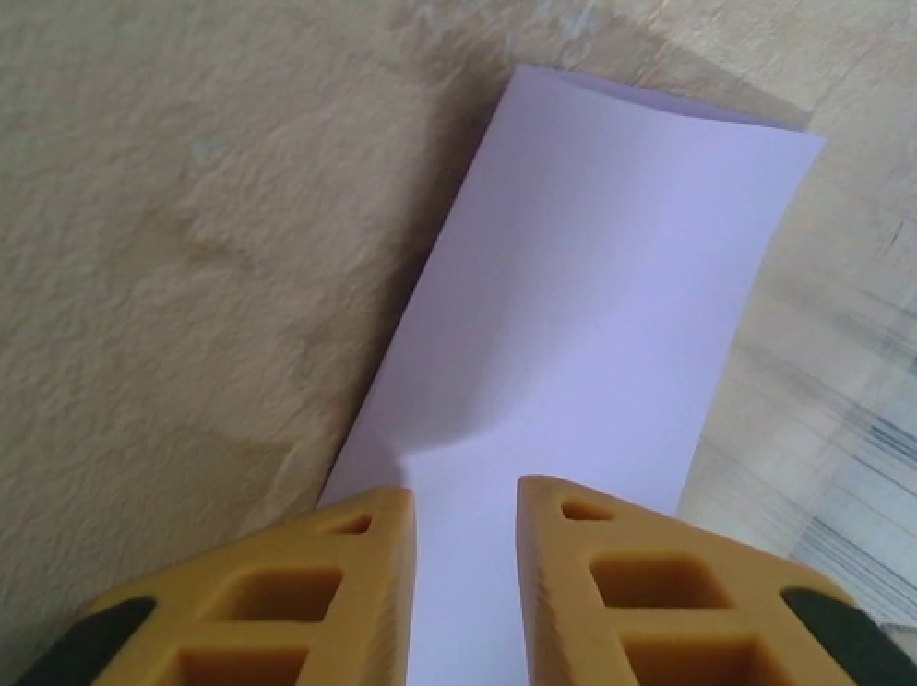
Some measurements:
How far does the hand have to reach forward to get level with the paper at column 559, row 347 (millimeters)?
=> 14 mm
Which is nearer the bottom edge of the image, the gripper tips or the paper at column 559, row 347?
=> The gripper tips
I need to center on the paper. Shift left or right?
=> Right
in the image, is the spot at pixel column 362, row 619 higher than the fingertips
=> No
